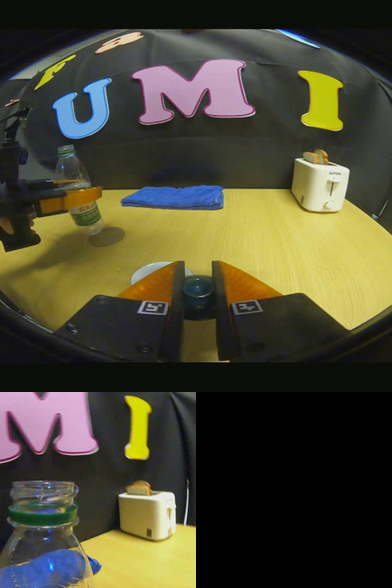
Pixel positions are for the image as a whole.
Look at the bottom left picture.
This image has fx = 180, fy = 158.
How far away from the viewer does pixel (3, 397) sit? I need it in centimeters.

Close to 32.6 cm.

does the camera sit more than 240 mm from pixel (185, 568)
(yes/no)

yes

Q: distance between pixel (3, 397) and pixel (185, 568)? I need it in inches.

I get 24.6 in.

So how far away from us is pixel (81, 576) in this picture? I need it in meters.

The depth is 0.081 m.

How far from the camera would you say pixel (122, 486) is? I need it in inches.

25.6 in, roughly.

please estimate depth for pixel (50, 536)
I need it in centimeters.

That's 8.1 cm.

